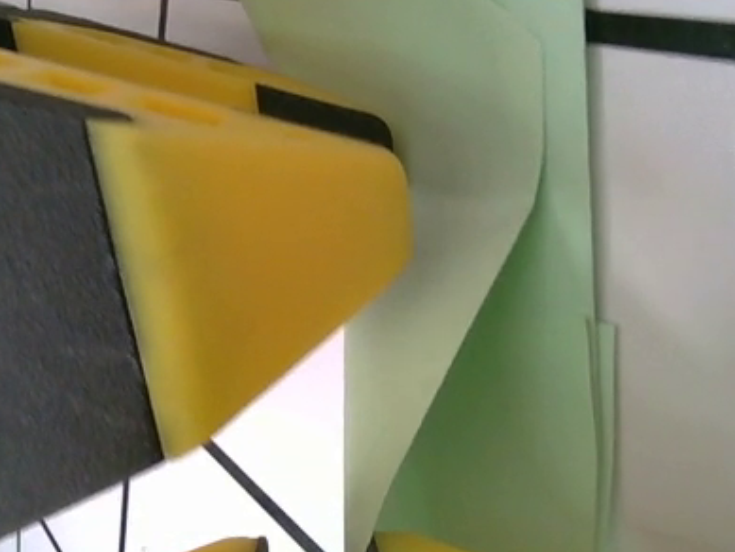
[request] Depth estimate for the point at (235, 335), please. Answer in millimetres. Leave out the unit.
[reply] 76
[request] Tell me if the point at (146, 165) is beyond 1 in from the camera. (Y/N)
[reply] Y
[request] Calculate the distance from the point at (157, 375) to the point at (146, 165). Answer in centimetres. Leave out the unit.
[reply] 2.1
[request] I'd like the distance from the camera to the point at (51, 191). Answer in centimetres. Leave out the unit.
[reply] 6.6
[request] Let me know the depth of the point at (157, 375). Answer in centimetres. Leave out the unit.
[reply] 7.2
